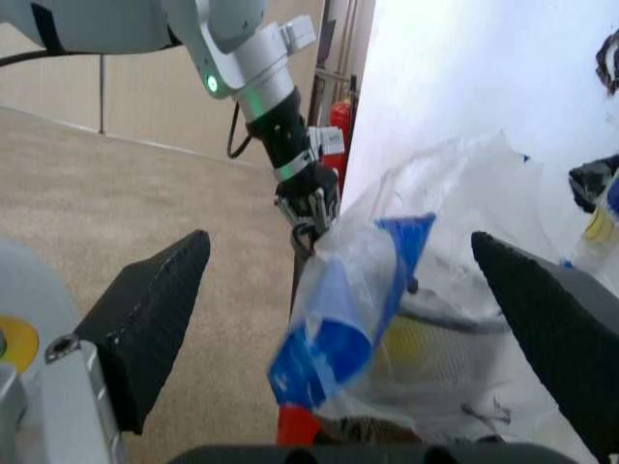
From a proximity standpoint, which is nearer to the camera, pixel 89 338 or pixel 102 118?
pixel 89 338

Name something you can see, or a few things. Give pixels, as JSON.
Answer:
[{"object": "garbage bag", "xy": [387, 290]}]

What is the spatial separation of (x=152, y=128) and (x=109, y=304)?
2.265 m

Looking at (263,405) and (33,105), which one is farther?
(33,105)

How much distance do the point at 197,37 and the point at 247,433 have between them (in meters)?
0.440

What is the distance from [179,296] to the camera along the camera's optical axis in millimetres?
93

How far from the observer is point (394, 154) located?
861 mm

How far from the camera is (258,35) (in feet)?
1.032

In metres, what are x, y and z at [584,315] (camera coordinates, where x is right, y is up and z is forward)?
(0.068, -0.015, 0.075)

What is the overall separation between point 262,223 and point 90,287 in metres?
0.708

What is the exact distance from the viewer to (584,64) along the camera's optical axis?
463mm

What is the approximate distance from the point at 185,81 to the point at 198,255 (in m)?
2.171

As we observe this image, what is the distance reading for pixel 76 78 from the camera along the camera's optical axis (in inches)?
74.85

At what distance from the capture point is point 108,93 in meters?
1.950

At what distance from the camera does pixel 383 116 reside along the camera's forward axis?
2.998 feet

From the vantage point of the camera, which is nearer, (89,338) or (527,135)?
(89,338)

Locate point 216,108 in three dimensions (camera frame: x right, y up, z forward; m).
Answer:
(-0.590, 0.629, 2.092)

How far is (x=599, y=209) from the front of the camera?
0.412 metres
